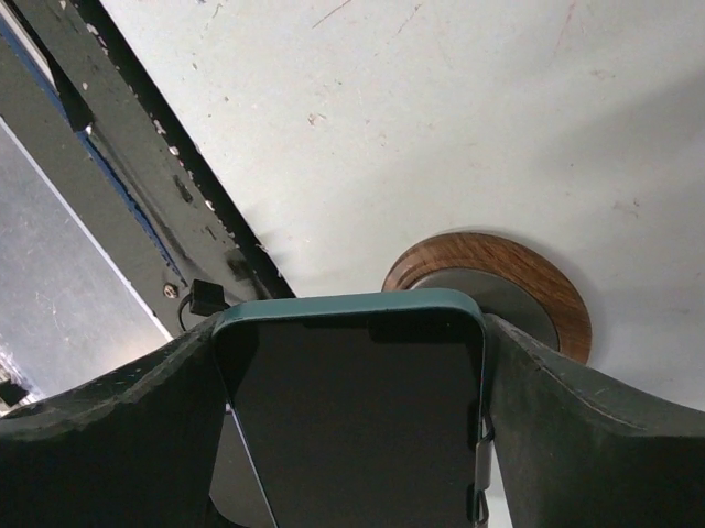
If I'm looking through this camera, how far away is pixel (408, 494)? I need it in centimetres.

15.4cm.

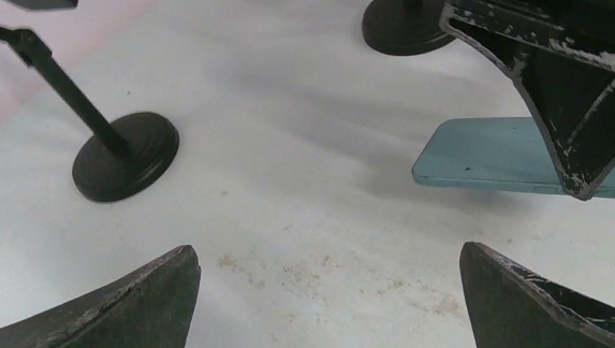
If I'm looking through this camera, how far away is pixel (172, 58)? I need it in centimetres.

59.3cm.

